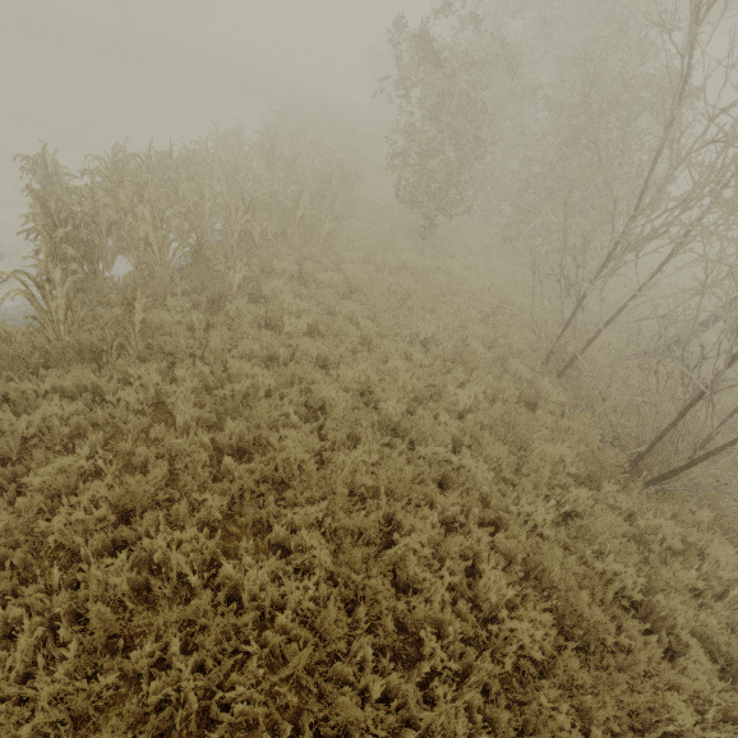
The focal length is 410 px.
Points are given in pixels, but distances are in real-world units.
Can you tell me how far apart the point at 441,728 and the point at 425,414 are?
386 cm

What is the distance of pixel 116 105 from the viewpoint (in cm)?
2117

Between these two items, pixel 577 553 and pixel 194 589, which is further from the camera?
pixel 577 553

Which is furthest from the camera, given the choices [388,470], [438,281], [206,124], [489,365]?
[206,124]

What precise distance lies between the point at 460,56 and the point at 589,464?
1083 cm

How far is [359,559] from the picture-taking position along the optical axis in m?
4.28

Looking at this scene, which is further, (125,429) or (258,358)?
(258,358)

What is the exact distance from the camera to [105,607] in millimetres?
3669

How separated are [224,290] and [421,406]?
439cm

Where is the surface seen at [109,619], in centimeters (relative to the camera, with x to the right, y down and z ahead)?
(-240, 232, 380)

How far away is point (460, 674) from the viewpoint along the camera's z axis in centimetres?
419

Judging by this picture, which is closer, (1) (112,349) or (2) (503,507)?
(2) (503,507)

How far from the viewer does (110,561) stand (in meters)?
3.99

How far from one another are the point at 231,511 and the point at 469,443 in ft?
11.9

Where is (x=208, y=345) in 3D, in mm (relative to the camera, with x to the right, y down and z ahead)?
(-2662, -384, 6913)

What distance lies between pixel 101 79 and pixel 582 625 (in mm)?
33107

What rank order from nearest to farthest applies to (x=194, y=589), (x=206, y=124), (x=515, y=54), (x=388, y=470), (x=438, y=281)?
(x=194, y=589) < (x=388, y=470) < (x=438, y=281) < (x=515, y=54) < (x=206, y=124)

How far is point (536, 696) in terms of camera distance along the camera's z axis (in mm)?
3925

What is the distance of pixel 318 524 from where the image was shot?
204 inches

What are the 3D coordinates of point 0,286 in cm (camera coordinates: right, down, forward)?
(-680, -151, 782)

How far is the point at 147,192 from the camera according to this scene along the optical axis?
746cm

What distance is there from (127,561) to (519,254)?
47.7 feet
